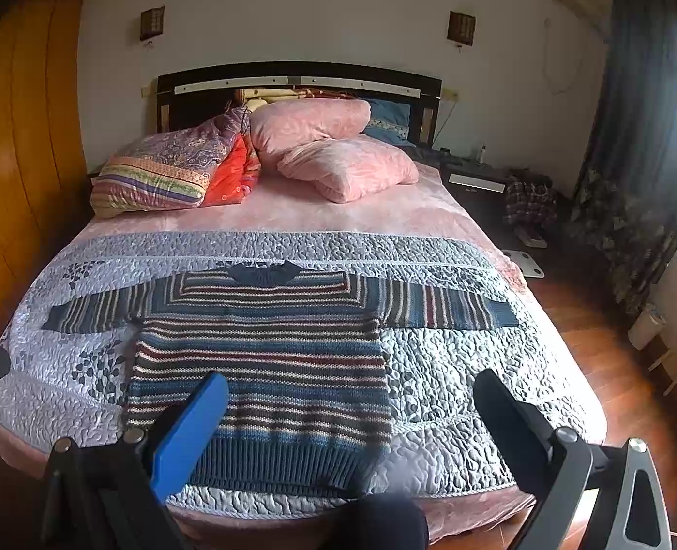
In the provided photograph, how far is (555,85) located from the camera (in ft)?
4.69

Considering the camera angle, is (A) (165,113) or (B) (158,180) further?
(A) (165,113)

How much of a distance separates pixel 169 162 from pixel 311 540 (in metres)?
1.14

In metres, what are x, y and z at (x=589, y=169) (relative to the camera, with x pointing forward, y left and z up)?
(1.600, -1.982, 0.897)

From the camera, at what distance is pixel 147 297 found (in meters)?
0.62

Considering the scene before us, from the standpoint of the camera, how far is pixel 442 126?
1763 mm

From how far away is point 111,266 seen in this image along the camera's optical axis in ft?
2.29

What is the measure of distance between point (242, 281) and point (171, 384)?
31.5cm

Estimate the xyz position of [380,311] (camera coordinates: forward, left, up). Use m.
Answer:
(0.646, -0.094, -0.082)

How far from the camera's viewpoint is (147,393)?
17.09 inches

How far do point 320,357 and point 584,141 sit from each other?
2.68 meters

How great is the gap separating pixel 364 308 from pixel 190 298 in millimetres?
411

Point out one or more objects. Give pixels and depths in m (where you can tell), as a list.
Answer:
- curtain (640, 143)
- bathroom scale (524, 263)
- striped knit sweater (263, 356): 0.532 m

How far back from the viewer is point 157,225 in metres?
0.89

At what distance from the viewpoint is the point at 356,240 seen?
0.88 metres

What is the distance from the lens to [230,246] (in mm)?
819

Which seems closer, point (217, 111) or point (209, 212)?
point (209, 212)
